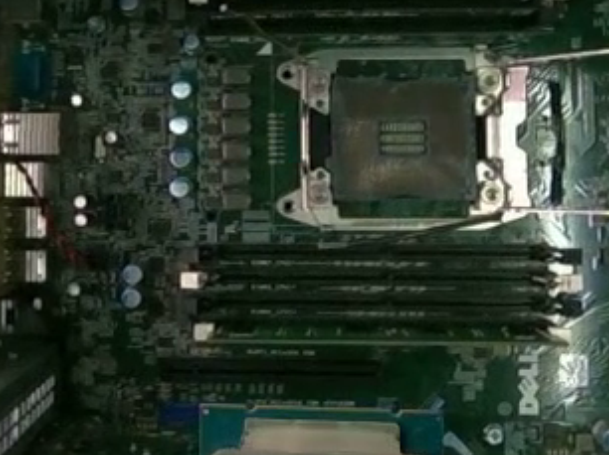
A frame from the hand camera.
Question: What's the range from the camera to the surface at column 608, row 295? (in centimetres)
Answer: 33.8 centimetres.

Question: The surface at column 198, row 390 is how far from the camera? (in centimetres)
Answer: 33.3 centimetres.

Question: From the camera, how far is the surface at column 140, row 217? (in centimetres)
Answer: 32.7 centimetres.

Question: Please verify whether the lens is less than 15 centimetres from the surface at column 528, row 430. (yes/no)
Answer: No.

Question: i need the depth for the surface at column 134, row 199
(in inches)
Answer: 12.8 inches.

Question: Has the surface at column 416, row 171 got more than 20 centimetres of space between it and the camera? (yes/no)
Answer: Yes.

